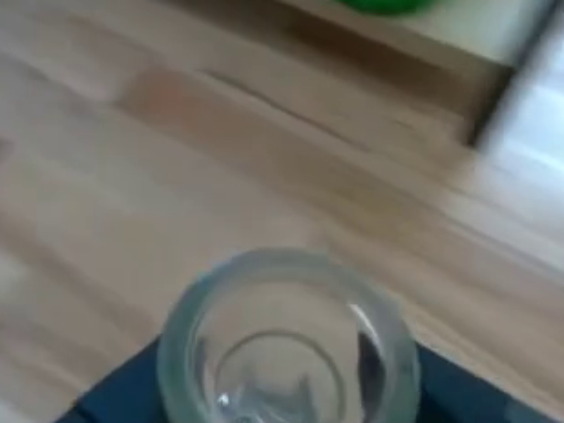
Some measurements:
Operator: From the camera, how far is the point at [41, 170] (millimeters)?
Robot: 254
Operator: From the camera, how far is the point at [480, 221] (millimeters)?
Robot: 262
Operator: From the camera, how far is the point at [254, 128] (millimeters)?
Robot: 280
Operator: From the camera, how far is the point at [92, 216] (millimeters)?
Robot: 243
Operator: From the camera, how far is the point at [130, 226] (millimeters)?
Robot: 242
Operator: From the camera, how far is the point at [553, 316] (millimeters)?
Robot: 239
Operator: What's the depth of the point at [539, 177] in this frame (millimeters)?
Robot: 279
